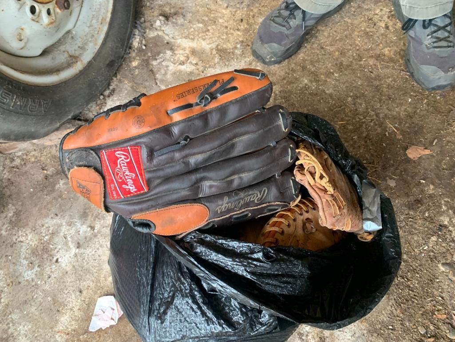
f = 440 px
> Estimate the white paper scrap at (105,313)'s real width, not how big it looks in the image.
5.0 centimeters
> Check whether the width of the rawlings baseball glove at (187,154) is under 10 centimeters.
No
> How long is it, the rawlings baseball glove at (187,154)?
30.1 centimeters
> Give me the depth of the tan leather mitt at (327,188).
59.6 centimeters
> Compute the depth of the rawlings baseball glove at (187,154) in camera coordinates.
56.9 centimeters
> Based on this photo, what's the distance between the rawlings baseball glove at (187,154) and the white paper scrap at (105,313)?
43.9 centimeters
